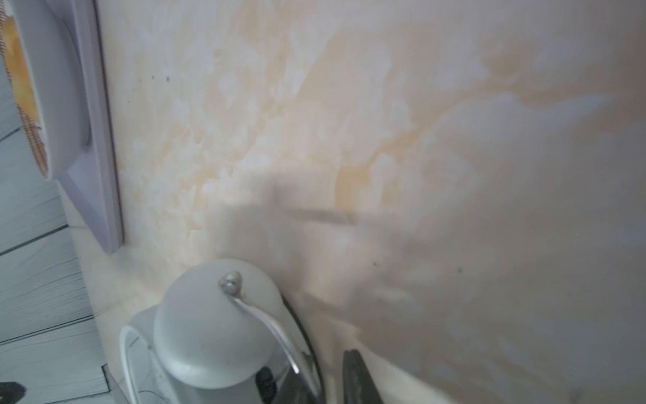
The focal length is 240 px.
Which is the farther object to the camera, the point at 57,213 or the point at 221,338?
the point at 57,213

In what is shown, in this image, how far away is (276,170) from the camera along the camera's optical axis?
11.3 centimetres

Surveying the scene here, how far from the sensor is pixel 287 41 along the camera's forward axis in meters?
0.097

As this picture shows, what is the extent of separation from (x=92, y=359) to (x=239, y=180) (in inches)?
33.09

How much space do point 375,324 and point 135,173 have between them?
0.250 m

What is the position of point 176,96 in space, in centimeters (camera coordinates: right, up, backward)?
(-9.2, 6.2, -15.8)

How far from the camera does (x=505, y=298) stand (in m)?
0.065

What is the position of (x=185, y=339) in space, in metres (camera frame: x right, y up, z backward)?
(-0.052, -0.049, -0.090)

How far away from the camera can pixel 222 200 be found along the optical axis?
14.7 cm

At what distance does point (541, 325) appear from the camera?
0.061 metres

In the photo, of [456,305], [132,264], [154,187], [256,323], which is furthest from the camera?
[132,264]

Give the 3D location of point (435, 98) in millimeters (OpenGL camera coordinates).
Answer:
(32, 27, -69)

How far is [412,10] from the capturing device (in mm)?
69

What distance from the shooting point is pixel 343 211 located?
94mm

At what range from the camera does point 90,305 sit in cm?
60.2

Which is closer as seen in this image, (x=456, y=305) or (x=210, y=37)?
(x=456, y=305)

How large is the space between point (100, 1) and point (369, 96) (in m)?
0.253

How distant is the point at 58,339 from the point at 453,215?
0.929 meters

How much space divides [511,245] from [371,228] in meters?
0.040

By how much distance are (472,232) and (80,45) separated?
0.315 meters

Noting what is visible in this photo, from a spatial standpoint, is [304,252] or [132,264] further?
[132,264]

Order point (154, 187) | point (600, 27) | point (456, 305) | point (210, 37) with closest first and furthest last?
point (600, 27) < point (456, 305) < point (210, 37) < point (154, 187)

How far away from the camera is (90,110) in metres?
0.235
